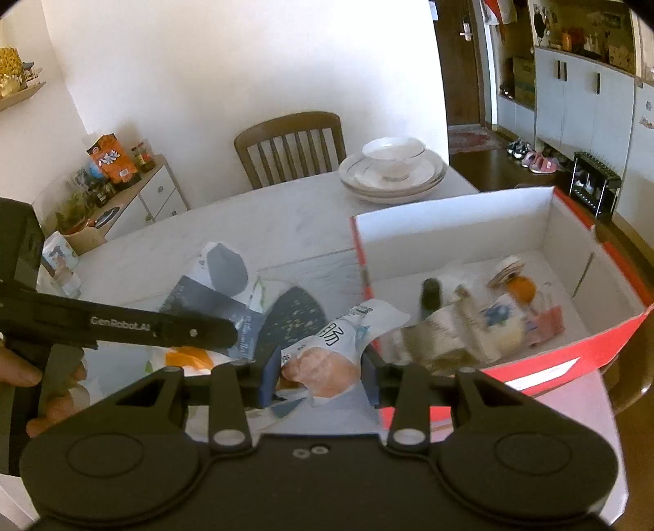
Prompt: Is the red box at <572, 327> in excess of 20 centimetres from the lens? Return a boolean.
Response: True

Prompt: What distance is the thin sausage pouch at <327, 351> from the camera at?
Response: Approximately 12.7 centimetres.

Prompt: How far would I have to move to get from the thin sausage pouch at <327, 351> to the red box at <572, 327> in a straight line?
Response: Approximately 31.9 centimetres.

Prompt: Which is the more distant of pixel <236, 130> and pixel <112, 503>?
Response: Pixel <236, 130>.

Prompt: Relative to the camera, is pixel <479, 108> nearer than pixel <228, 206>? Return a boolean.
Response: False

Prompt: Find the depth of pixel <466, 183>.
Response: Approximately 51.1 centimetres.

